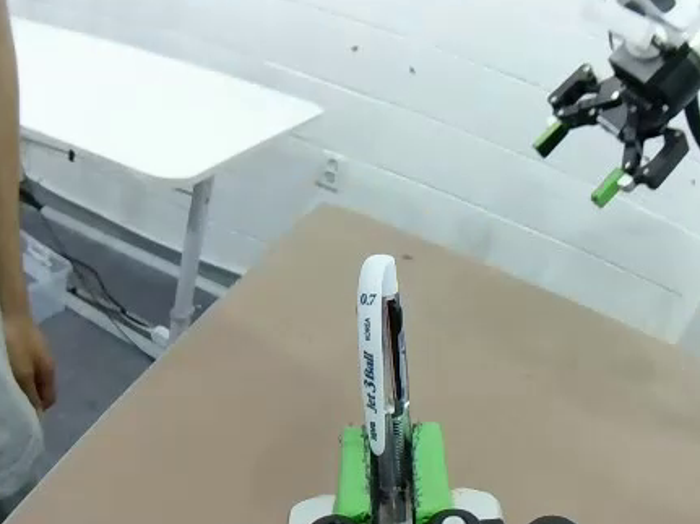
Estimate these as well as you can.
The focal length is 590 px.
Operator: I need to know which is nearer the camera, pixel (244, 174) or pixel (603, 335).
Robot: Pixel (603, 335)
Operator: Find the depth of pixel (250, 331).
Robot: Approximately 52.4 centimeters
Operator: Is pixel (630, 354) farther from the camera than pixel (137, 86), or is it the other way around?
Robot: Pixel (137, 86)
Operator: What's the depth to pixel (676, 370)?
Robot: Approximately 68.1 centimeters
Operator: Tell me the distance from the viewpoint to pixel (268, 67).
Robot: Approximately 170.7 centimeters
